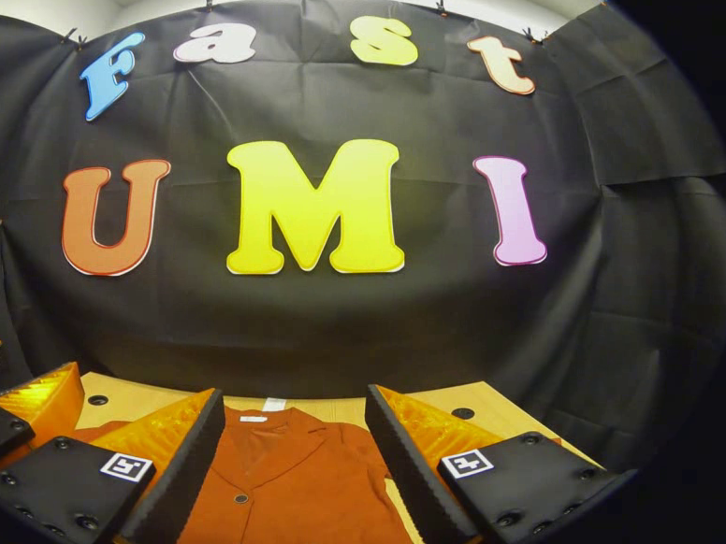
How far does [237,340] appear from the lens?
590 mm

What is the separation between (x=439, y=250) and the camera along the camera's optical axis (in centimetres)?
64.9

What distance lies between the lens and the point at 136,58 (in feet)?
1.436

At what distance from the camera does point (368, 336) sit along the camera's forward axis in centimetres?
64.9

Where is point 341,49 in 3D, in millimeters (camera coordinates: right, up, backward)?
(-11, 689, -615)

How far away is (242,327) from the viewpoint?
1.924ft

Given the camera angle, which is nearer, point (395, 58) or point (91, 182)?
point (91, 182)

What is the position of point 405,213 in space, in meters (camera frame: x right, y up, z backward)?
(0.094, 0.139, -0.631)

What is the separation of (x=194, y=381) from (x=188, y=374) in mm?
29

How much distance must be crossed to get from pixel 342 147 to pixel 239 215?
0.910ft

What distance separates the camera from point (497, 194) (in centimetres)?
68.6

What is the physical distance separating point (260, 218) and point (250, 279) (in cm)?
14.2

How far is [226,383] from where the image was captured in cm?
63.7

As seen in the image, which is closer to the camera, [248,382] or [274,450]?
[274,450]

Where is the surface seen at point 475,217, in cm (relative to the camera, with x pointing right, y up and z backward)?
(27.2, 14.0, -67.1)

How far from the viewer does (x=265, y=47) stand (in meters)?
0.560

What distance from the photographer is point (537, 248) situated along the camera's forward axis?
2.352 feet

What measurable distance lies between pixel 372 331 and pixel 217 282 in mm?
350

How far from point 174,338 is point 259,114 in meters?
0.615

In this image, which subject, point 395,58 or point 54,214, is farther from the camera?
point 395,58

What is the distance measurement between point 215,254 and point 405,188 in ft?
1.428
